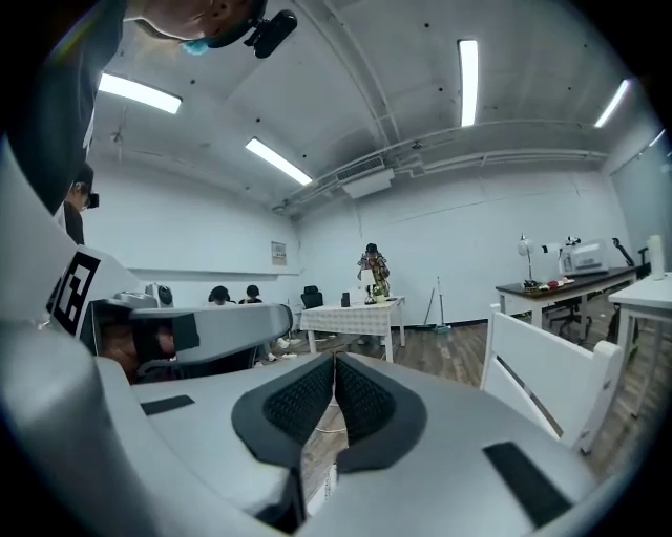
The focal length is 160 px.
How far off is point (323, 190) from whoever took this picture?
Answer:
312.4 cm
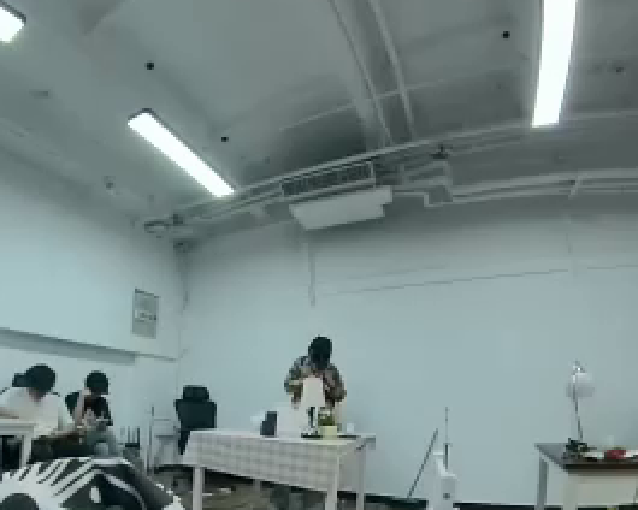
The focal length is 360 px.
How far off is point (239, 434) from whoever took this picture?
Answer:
210.1 cm
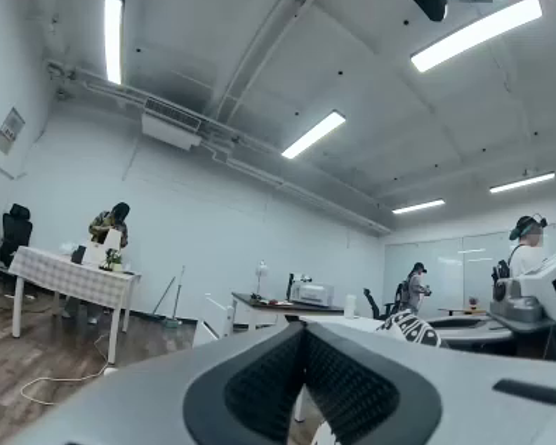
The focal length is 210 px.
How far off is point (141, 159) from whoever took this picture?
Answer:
323.9 cm
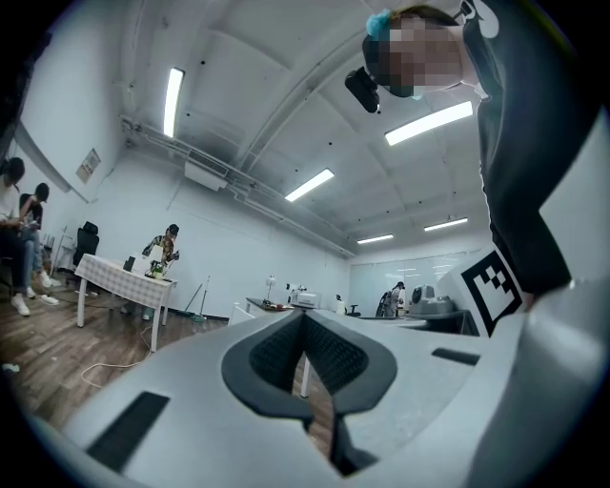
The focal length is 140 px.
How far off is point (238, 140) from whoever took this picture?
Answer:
240.0 cm
